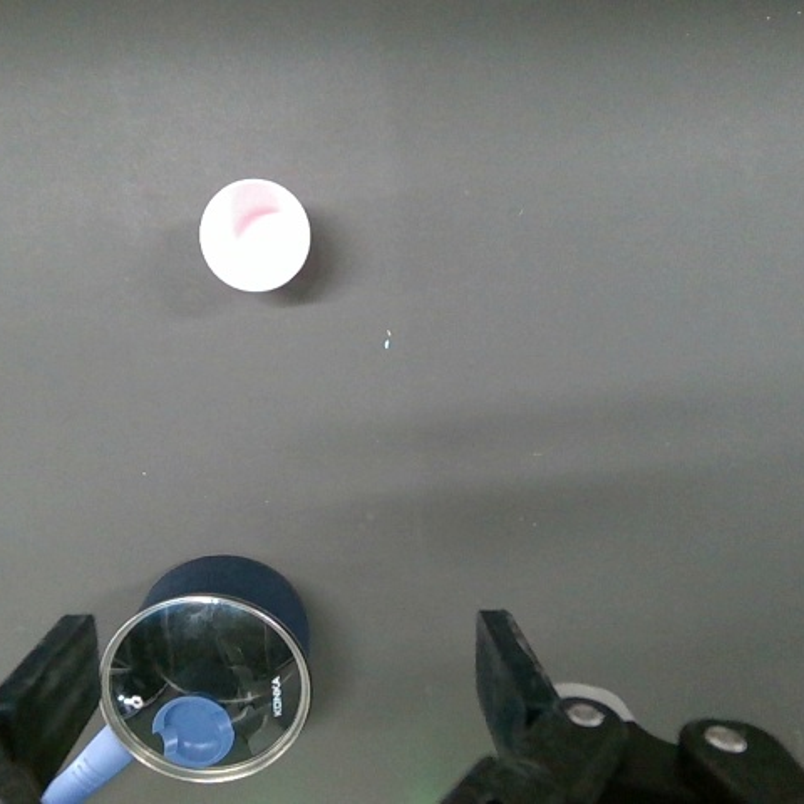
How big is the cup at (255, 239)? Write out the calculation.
Actual size ≈ 8.2 cm
Edges: (255, 180), (255, 292)
Apparent size = 292 − 180 = 112 px
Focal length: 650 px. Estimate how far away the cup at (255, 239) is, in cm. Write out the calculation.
Depth = focal length × actual size ÷ apparent size = 650 × 8.2 ÷ 112 = 47.6 cm
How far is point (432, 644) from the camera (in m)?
0.608
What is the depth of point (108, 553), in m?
0.589
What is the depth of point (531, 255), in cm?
53.0
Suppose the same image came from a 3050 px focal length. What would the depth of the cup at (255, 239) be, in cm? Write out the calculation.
Depth = focal length × actual size ÷ apparent size = 3050 × 8.2 ÷ 112 = 223.3 cm
